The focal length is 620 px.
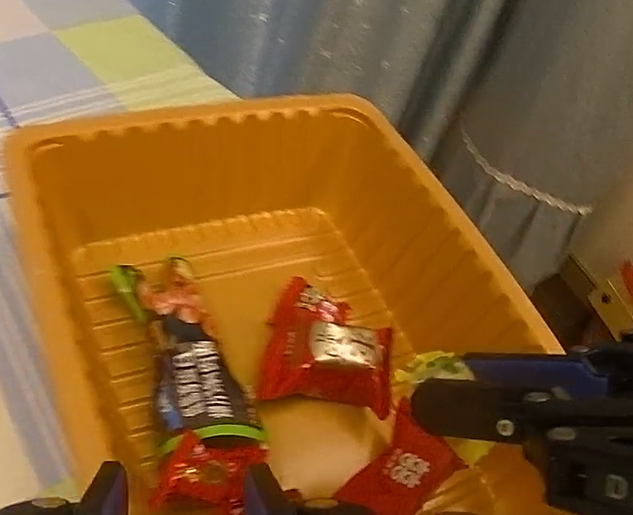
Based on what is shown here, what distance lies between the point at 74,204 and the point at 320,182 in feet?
0.485

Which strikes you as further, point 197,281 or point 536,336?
point 197,281

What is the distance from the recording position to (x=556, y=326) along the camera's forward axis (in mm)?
1533

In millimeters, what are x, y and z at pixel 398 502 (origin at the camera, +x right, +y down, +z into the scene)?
(37, 99, 242)

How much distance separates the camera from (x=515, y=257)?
1.368 meters

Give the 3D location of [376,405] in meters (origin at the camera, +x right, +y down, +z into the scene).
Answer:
(0.029, 0.067, 0.280)

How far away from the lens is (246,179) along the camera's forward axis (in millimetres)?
347

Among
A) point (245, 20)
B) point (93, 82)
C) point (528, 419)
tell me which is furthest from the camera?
point (245, 20)

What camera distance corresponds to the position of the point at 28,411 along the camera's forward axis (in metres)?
0.244

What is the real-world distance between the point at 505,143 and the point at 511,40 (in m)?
0.209

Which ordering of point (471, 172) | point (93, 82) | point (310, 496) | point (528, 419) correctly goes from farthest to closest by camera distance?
1. point (471, 172)
2. point (93, 82)
3. point (310, 496)
4. point (528, 419)

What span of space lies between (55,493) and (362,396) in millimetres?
142

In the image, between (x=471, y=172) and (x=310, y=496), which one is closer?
(x=310, y=496)

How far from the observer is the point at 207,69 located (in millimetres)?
966

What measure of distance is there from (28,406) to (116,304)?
70 millimetres

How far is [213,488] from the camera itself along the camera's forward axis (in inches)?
8.92

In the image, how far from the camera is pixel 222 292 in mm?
320

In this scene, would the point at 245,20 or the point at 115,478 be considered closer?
the point at 115,478

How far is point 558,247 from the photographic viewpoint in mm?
1379

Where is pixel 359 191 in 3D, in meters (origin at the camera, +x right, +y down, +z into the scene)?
(0.026, -0.039, 0.364)

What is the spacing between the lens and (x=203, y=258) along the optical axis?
13.05 inches

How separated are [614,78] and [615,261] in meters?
0.594

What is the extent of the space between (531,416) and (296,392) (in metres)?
0.130
